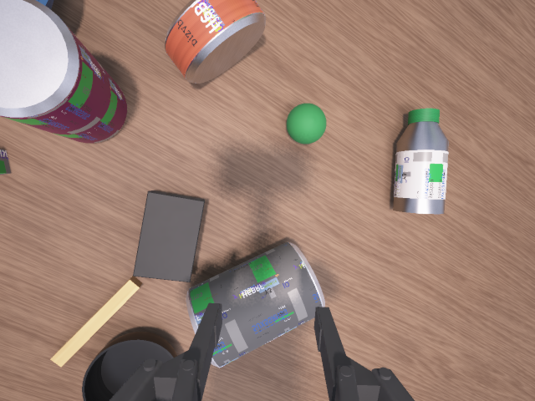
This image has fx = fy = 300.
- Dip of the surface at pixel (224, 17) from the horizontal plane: 1°
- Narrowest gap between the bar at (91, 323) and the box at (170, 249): 11 mm
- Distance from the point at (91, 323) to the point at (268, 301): 167 mm
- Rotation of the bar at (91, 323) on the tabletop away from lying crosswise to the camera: 45°
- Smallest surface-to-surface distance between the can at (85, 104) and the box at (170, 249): 60 mm
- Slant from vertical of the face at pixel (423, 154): 56°
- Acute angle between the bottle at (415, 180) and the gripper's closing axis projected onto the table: 90°
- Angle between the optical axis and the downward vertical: 13°
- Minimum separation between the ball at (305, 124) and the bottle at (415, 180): 86 mm
